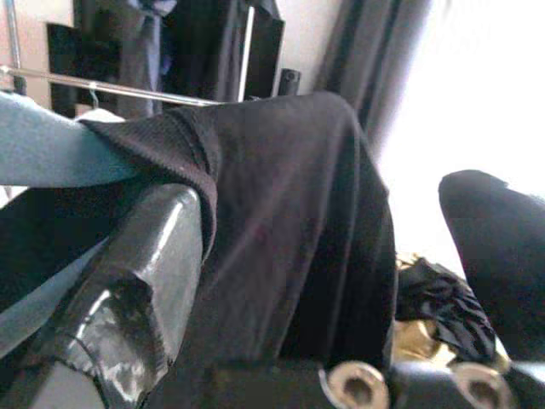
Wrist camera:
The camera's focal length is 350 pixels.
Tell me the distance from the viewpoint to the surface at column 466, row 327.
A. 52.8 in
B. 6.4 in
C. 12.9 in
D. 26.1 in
D
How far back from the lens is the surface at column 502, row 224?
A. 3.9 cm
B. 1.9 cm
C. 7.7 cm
C
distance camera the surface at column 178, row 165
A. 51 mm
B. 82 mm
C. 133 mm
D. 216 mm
B
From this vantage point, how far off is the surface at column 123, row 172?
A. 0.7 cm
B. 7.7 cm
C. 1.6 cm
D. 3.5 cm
B
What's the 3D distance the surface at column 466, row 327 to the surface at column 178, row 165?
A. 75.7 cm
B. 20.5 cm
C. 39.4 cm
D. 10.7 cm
A
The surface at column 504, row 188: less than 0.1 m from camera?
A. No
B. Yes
B
